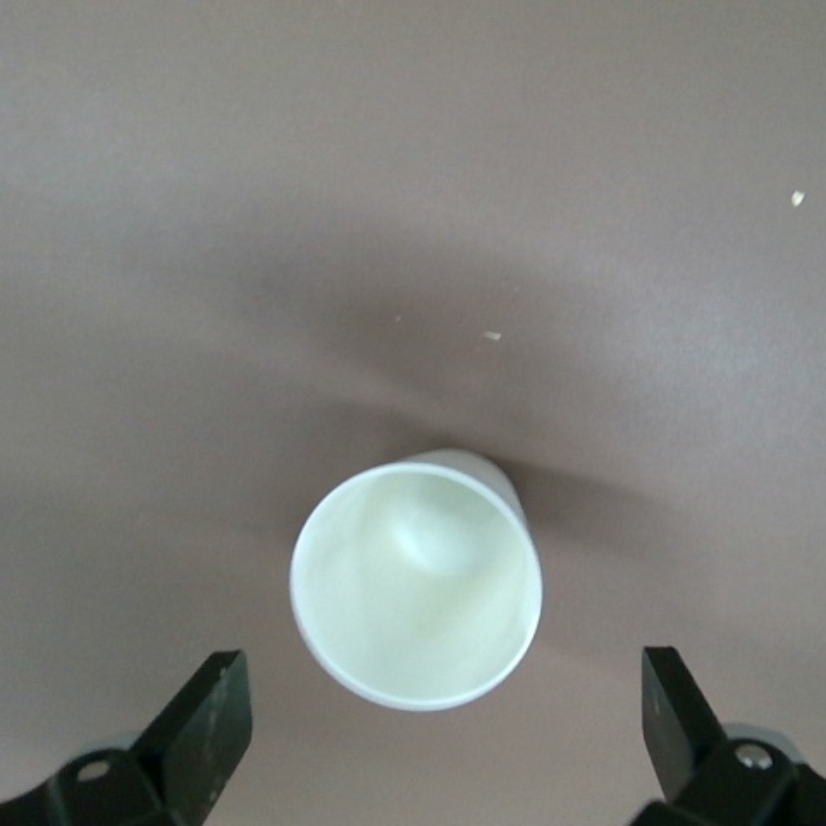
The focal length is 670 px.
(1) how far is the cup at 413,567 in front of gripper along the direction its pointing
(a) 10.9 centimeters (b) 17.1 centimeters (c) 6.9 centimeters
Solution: a
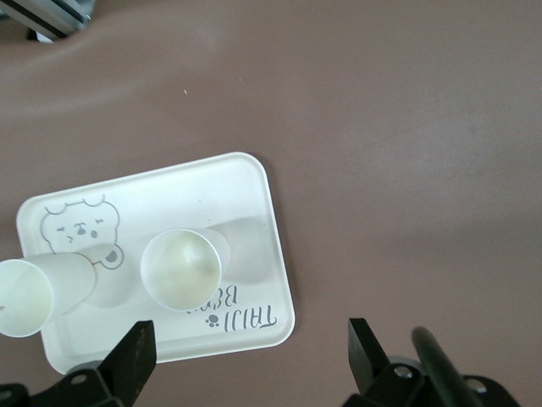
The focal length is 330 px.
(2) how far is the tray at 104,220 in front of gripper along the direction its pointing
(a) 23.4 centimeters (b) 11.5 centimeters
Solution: a
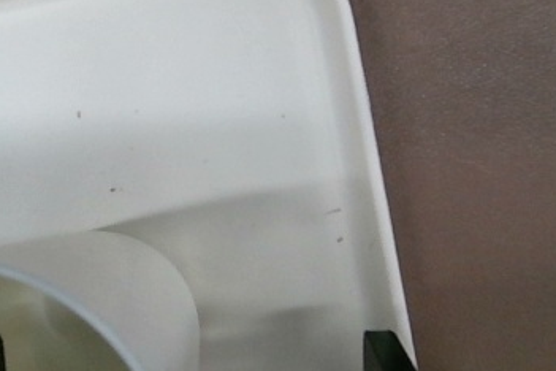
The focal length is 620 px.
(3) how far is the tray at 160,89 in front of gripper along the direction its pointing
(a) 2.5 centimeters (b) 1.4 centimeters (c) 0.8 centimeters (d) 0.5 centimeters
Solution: a
